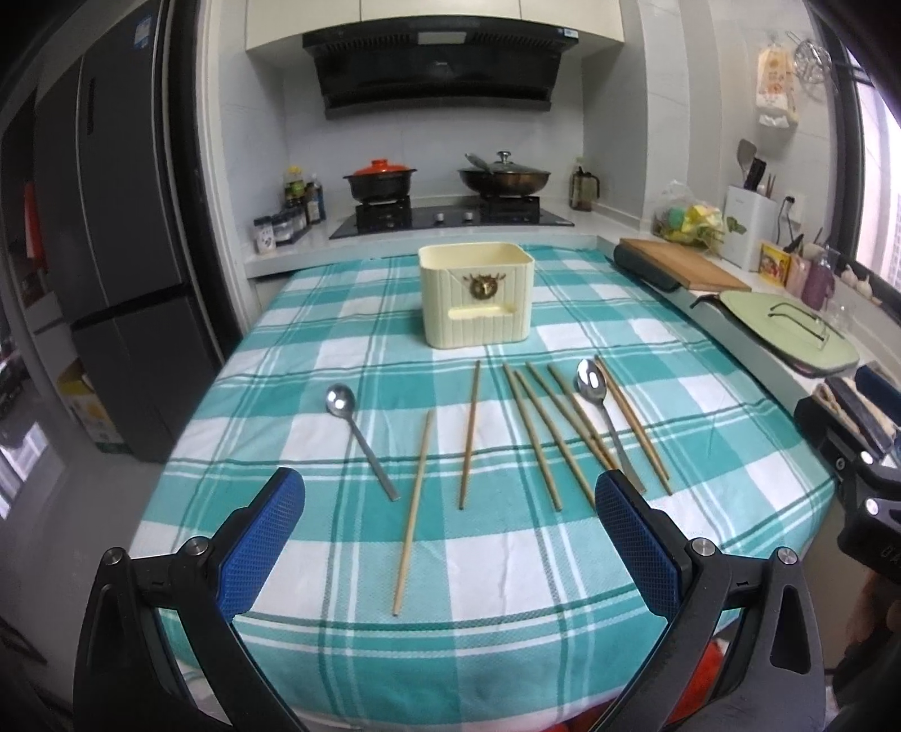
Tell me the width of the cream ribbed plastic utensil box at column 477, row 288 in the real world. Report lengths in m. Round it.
0.15 m or so.

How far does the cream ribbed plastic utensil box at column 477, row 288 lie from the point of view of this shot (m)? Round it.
That's 0.45 m.

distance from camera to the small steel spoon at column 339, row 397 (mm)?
Roughly 390 mm from the viewpoint.

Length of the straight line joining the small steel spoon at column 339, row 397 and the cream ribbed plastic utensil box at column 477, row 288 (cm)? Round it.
Roughly 22 cm.

